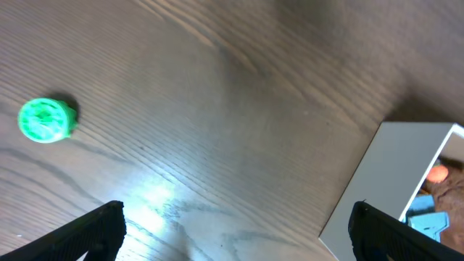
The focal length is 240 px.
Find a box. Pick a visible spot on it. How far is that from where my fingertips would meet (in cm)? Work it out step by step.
Where the fingertips would meet: at (231, 214), depth ≈ 9.5 cm
Box: at (408, 144), depth ≈ 26.3 cm
Ahead = object depth − fingertip depth = 26.3 − 9.5 = 16.8 cm
Right of the fingertips ≈ 19.9 cm
Down from the fingertips ≈ -1.8 cm
Distance = √(ahead² + right² + down²) = √(16.8² + 19.9² + (-1.8)²) = 26.1 cm
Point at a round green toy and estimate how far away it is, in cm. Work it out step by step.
Position in the image: (47, 123)
Edges: (47, 98), (47, 143)
Apparent size = 143 − 98 = 45 px
Actual size ≈ 5.1 cm
Depth = focal length × actual size / apparent size = 240 × 5.1 / 45 = 27.2 cm
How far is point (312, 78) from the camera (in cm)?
31.7
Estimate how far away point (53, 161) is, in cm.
29.6
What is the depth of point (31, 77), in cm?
28.9
